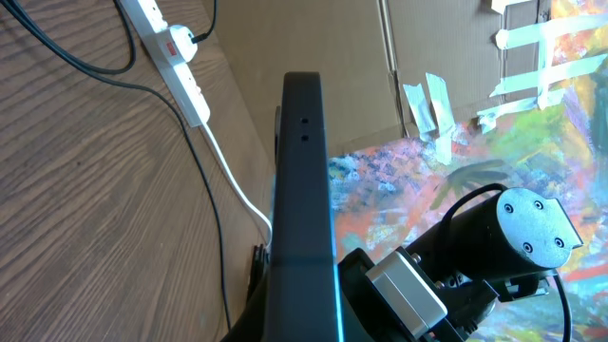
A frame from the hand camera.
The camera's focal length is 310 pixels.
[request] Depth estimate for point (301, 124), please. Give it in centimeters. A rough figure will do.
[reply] 10 cm
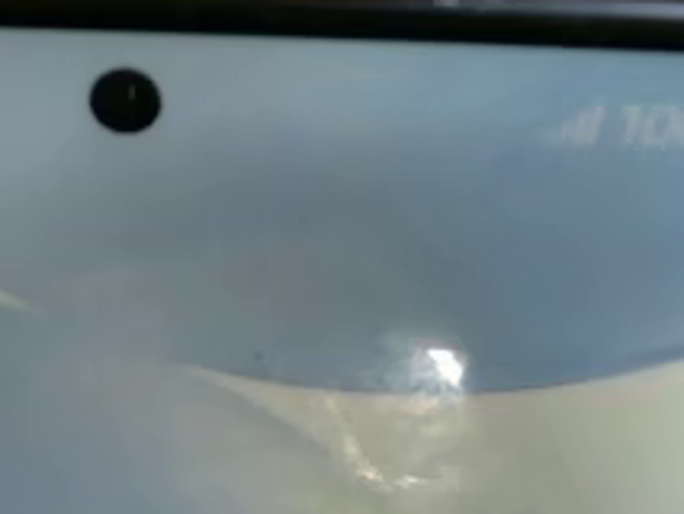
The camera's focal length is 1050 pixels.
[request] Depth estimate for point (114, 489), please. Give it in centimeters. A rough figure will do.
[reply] 7 cm
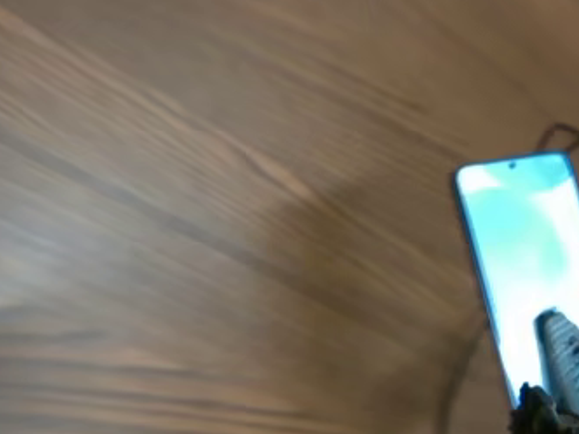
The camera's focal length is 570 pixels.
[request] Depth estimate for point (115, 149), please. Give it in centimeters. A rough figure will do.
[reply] 36 cm
